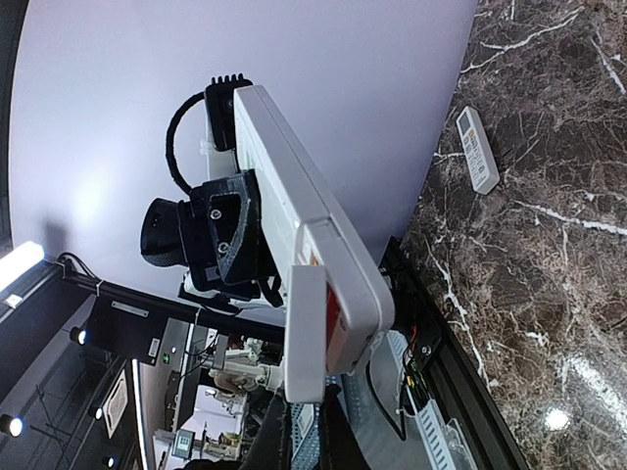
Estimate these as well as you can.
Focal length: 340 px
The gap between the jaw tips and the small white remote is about 39.7 centimetres.
